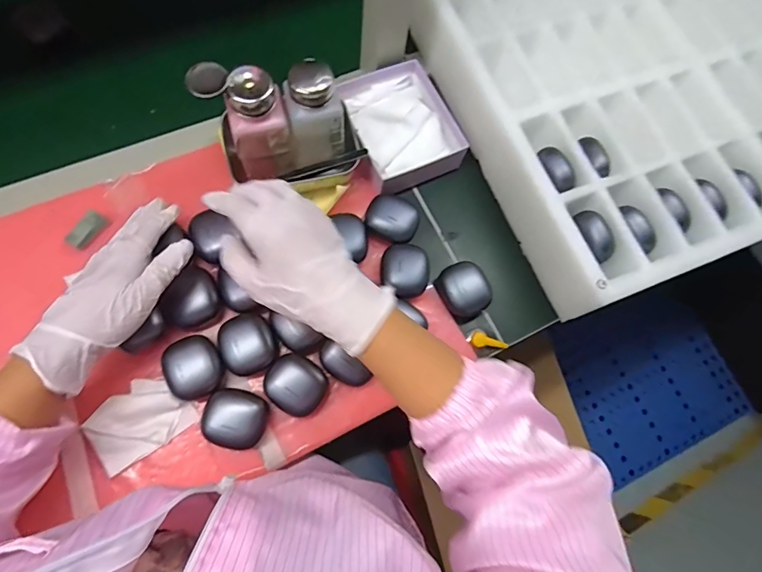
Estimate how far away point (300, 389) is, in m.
0.399
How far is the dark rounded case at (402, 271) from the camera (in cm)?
44.5
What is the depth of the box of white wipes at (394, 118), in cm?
50.5
